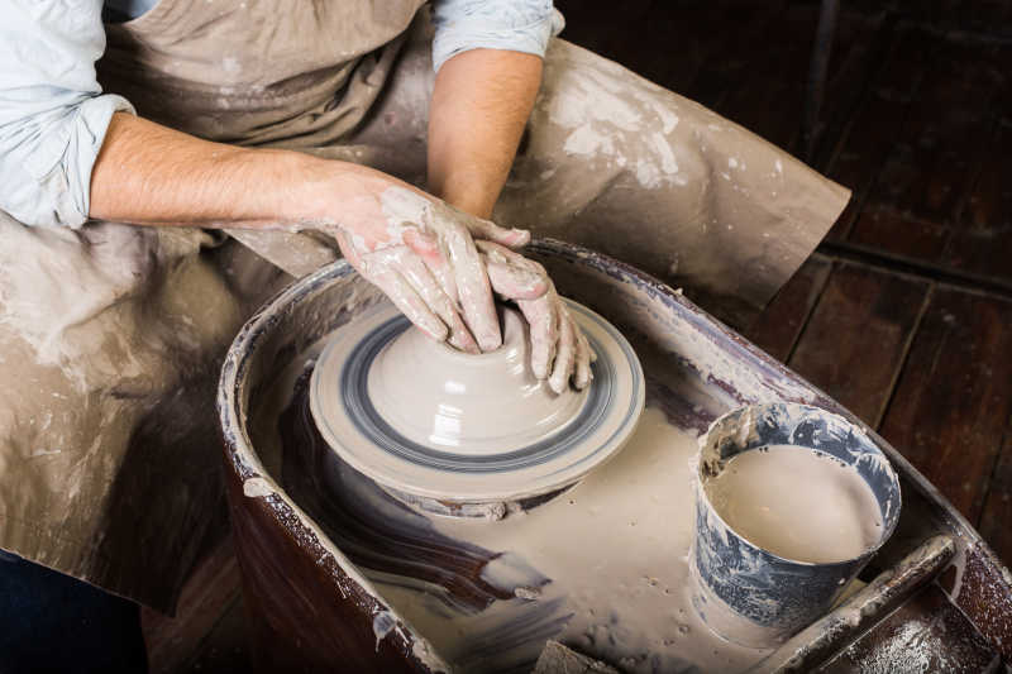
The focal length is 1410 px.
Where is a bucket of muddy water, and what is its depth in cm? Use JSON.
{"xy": [783, 517], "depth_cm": 112.5}
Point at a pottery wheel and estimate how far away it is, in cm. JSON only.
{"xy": [469, 410], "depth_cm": 119.3}
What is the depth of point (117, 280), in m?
1.280
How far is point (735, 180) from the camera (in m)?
1.515
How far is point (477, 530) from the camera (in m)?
1.217
